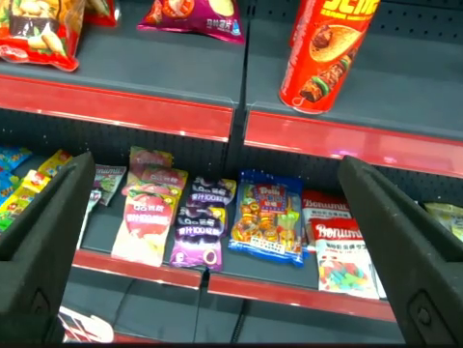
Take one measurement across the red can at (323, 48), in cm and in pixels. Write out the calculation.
Physical size ≈ 6.3 cm
Edges: (296, 37), (352, 61)
Size in pixels = √((352 - 296)² + (61 - 37)²) = 61 px
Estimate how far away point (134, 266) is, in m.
0.656
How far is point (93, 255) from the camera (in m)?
0.659
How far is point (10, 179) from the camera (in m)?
0.756
